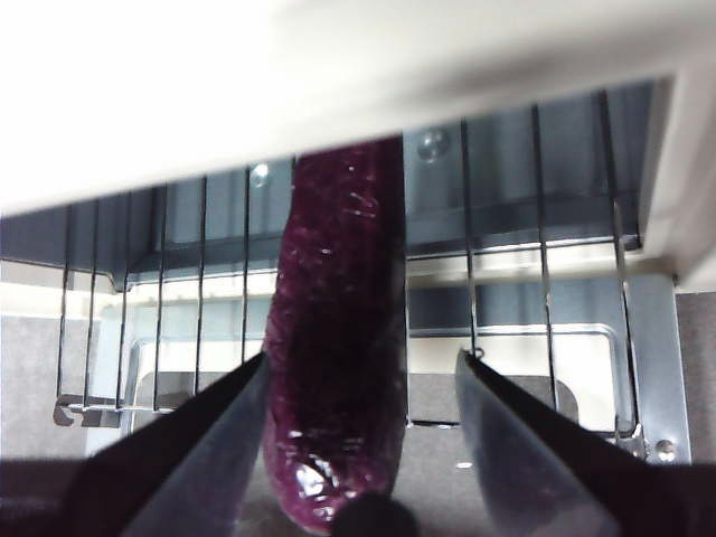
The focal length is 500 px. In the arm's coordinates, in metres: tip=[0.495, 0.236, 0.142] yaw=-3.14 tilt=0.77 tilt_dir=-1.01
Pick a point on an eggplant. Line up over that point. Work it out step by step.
Eggplant: at (333, 344)
Going straight down, the gripper lands at: (366, 364)
Offset right in the picture ≈ -0.005 m
Offset up in the picture ≈ 0.004 m
Picture right, in the arm's axes = (cos(yaw), sin(yaw)) = (cos(-3.14), sin(-3.14)) = (-1.000, -0.002)
Picture up, in the arm's axes = (-sin(yaw), cos(yaw)) = (0.002, -1.000)
Move = offset right × picture right + offset up × picture up = -0.005 × (-1.000, -0.002) + 0.004 × (0.002, -1.000) = (0.005, -0.004) m
Target = tip + move = (0.495, 0.236) + (0.005, -0.004) = (0.500, 0.232) m
Length of the move = √(0.005² + (-0.004)²) = 0.006 m
Lined up before moving (within 0.02 m)? 0.006 < 0.02, so yes
